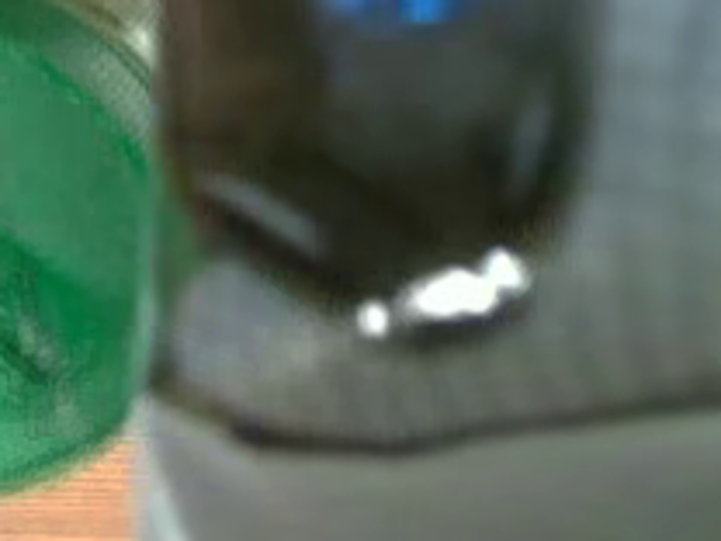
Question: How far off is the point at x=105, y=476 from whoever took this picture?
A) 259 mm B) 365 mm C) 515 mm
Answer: A)

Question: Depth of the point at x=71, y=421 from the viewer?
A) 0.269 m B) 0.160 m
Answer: B)

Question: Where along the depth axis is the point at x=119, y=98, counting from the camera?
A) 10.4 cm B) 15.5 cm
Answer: B)

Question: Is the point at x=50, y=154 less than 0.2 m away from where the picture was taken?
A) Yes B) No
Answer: A)

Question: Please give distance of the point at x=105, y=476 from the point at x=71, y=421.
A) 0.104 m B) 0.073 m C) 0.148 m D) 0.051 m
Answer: A)

